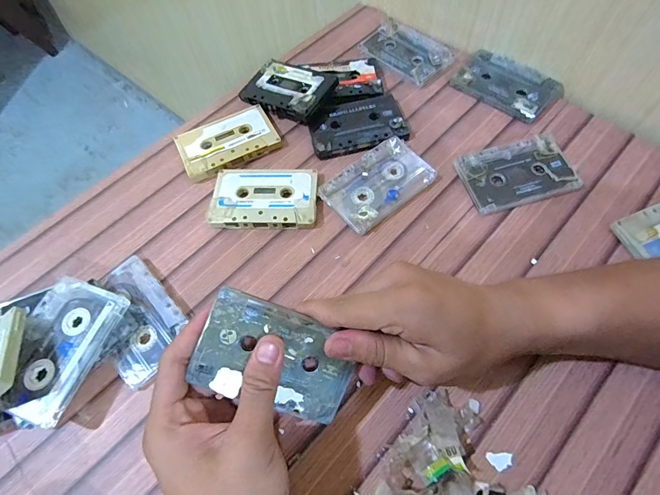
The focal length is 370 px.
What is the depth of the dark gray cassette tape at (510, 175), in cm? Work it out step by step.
Edge pixels: (465, 187), (566, 158)
True span ≈ 10.0 cm
Span in the image = √((566 - 465)² + (187 - 158)²) = 105 px
Depth = focal length · true span / span in the image = 370 · 10.0 / 105 = 35.2 cm
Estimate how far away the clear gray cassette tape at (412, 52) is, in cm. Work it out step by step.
Edge pixels: (374, 32), (442, 71)
True span ≈ 9.3 cm
Span in the image = √((442 - 374)² + (71 - 32)²) = 78 px
Depth = focal length · true span / span in the image = 370 · 9.3 / 78 = 44.1 cm
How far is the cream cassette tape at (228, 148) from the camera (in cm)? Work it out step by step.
Edge pixels: (182, 161), (274, 123)
True span ≈ 10.6 cm
Span in the image = √((274 - 182)² + (161 - 123)²) = 100 px
Depth = focal length · true span / span in the image = 370 · 10.6 / 100 = 39.2 cm
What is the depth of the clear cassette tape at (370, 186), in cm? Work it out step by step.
Edge pixels: (338, 214), (417, 154)
True span ≈ 9.6 cm
Span in the image = √((417 - 338)² + (214 - 154)²) = 99 px
Depth = focal length · true span / span in the image = 370 · 9.6 / 99 = 35.9 cm
